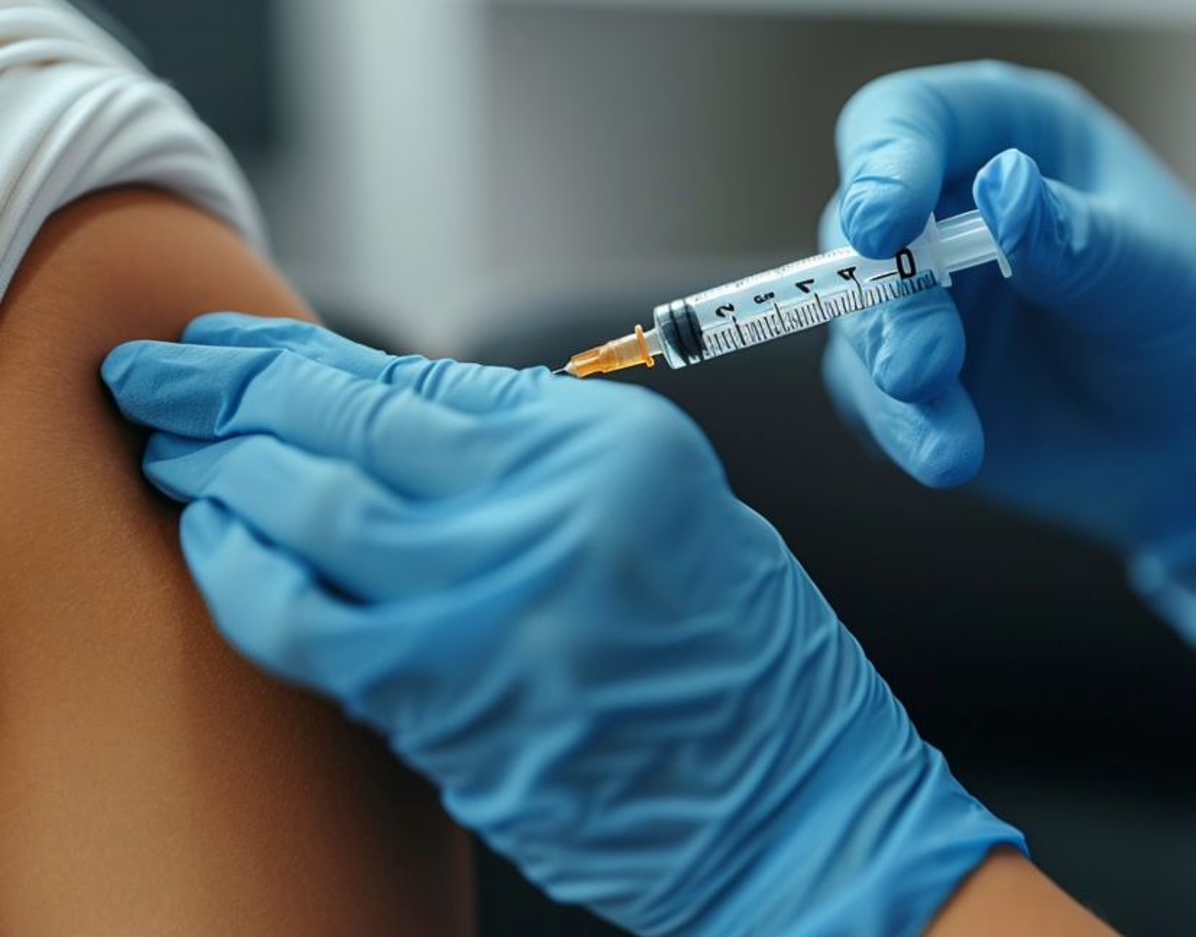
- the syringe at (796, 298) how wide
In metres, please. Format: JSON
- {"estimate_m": 0.013}
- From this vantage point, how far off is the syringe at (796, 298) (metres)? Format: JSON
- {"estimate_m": 0.368}
